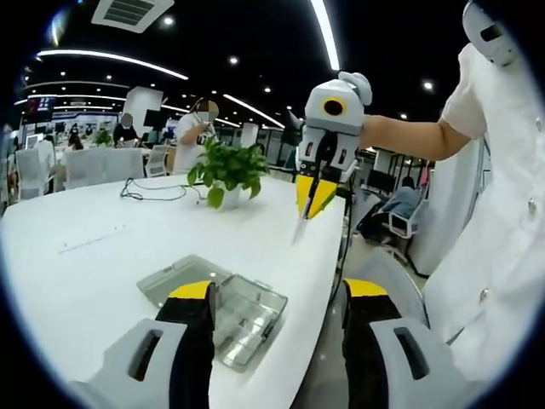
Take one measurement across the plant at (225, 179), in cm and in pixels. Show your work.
True span ~ 26.9 cm
Endpoints: (211, 206), (242, 148)
Span in the image = sqrt((242 - 211)**2 + (206 - 148)**2) = 66 px
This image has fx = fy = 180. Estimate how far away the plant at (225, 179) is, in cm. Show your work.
Distance from the camera = focal length * true span / span in the image = 180 * 26.9 / 66 = 73.4 cm
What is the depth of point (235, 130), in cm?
558.2
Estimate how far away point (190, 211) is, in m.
0.66
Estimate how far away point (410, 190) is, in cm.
202.8
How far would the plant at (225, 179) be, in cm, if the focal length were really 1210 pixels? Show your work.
Distance from the camera = focal length * true span / span in the image = 1210 * 26.9 / 66 = 493.2 cm
